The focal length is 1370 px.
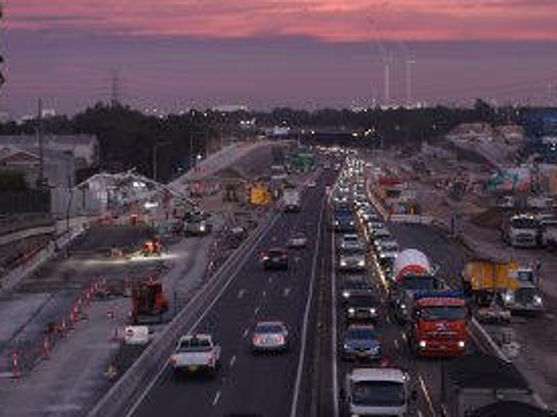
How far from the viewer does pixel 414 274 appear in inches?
2610

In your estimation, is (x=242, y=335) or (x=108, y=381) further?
(x=242, y=335)

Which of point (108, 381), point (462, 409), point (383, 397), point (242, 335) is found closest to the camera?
point (462, 409)

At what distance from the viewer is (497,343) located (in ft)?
192

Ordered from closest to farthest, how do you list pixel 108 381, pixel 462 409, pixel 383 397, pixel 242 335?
pixel 462 409 < pixel 383 397 < pixel 108 381 < pixel 242 335

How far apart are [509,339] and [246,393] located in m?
15.7

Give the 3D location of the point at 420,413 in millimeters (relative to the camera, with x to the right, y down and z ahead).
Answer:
(4412, 6400, 42483)

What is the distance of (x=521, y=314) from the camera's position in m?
69.3

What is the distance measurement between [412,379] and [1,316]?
33.8 m

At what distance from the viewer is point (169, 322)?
65.7 metres

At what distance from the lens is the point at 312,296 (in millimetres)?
76607

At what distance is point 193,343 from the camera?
51133 mm

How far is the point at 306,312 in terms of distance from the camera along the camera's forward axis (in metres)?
69.6

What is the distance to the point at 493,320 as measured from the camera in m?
65.3

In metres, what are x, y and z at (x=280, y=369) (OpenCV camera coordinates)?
(0.08, 6.12, 52.07)

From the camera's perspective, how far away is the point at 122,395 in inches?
1852

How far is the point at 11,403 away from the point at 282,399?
10200mm

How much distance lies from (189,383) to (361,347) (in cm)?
676

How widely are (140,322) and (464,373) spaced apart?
3419 cm

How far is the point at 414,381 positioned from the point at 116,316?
88.3 feet

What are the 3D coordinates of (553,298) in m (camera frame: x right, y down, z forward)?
(15.51, 5.07, 76.79)

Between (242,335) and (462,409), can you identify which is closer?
(462,409)
